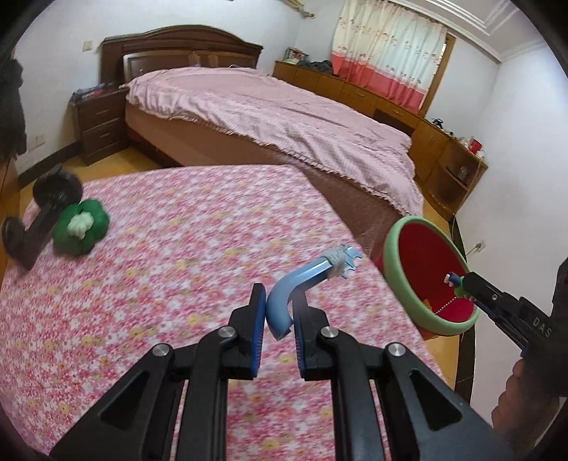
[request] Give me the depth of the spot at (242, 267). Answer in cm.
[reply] 24.4cm.
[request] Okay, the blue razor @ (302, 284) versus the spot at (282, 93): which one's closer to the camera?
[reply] The blue razor @ (302, 284).
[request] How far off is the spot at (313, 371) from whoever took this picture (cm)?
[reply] 6.4cm.
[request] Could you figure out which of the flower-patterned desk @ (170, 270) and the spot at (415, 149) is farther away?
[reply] The spot at (415, 149).
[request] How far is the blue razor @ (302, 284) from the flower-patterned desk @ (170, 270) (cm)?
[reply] 16.4cm.
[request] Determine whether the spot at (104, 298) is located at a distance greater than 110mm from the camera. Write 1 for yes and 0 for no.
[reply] 1
